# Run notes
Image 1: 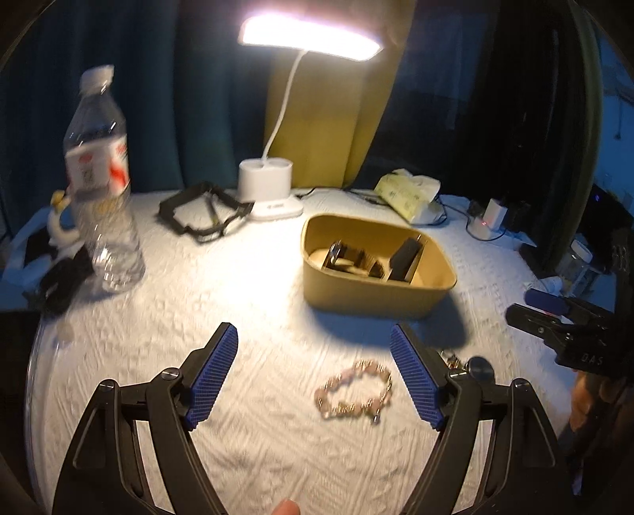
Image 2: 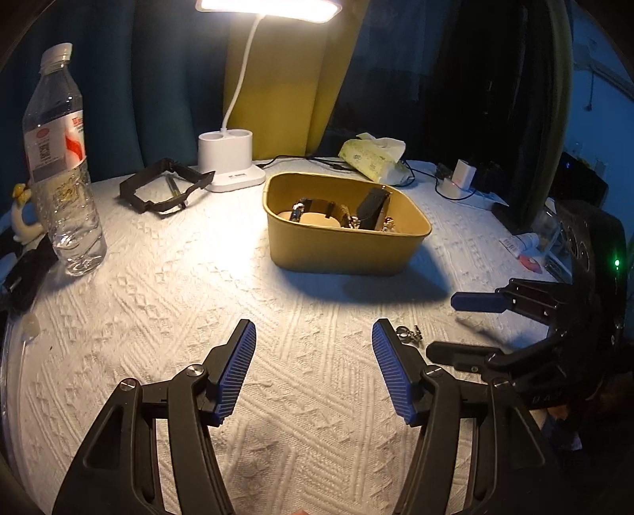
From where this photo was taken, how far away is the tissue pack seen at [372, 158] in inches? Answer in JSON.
{"answer_in": 15.6}
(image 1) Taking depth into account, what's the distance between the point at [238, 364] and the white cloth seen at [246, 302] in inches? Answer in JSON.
{"answer_in": 2.7}
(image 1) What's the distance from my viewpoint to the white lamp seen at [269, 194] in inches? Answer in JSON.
{"answer_in": 15.1}
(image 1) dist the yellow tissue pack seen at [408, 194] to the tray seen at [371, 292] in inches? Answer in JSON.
{"answer_in": 10.8}
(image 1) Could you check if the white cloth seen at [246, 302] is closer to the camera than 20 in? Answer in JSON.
{"answer": true}
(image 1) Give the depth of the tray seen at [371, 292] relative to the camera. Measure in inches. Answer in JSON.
{"answer_in": 8.2}
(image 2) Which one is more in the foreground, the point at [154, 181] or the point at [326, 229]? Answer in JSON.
{"answer": "point at [326, 229]"}
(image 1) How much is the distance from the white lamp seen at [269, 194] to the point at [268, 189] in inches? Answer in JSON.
{"answer_in": 0.4}
